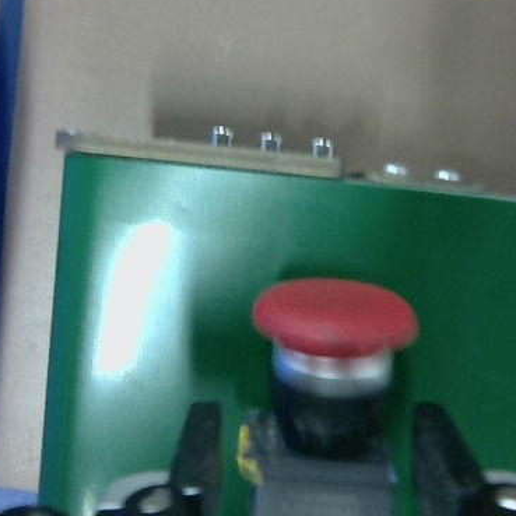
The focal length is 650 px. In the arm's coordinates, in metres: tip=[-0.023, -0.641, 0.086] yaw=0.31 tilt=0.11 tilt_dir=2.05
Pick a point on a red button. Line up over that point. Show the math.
Red button: at (333, 318)
Where the gripper would land: (325, 437)
Error right in the image: about 0.002 m
Error up in the image: about 0.030 m
Image right, in the arm's axes = (cos(yaw), sin(yaw)) = (cos(0.31), sin(0.31)) = (0.952, 0.305)
Image up, in the arm's axes = (-sin(yaw), cos(yaw)) = (-0.305, 0.952)
Move = error right * image right + error up * image up = 0.002 * (0.952, 0.305) + 0.030 * (-0.305, 0.952) = (-0.007, 0.029) m
Target = tip + move = (-0.023, -0.641) + (-0.007, 0.029) = (-0.030, -0.612) m
Length of the move = sqrt((-0.007)^2 + 0.029^2) = 0.030 m
Lined up already (within 0.02 m)? 0.030 >= 0.02, so no
